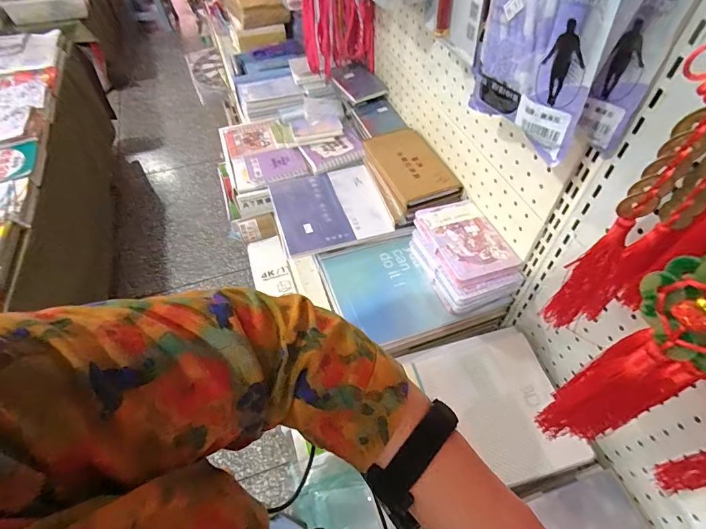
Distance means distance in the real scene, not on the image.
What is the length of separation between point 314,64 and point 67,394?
83.2 centimetres

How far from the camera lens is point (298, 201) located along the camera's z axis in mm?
705

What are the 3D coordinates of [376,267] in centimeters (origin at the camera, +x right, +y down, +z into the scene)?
(3.8, 0.5, 63.9)

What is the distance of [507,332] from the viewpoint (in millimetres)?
574

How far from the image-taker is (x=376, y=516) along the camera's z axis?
62.7cm

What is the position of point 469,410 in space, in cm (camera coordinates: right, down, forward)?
(15.0, 18.9, 49.4)

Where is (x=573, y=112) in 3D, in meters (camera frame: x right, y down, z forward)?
(0.170, -0.118, 0.302)

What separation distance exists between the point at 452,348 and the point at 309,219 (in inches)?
12.57

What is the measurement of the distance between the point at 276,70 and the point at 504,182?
2.169 ft

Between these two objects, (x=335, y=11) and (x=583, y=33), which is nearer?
(x=583, y=33)

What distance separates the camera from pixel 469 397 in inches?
19.91

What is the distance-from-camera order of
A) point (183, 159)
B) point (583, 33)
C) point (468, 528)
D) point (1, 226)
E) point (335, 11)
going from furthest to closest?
point (183, 159) > point (1, 226) > point (335, 11) > point (583, 33) > point (468, 528)

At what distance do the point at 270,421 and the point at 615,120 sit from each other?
0.375 m

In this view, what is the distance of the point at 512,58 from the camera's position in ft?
1.083

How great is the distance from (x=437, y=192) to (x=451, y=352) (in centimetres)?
25.7

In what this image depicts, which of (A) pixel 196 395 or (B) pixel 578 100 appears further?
(B) pixel 578 100

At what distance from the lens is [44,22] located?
2058mm

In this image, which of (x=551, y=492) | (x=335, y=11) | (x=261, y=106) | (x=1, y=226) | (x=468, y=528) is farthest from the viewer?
(x=1, y=226)

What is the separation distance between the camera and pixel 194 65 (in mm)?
1509

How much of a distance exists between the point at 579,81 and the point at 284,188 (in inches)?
20.93

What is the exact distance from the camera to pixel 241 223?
100.9 centimetres

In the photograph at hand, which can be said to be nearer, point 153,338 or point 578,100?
point 153,338

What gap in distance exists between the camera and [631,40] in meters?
0.306
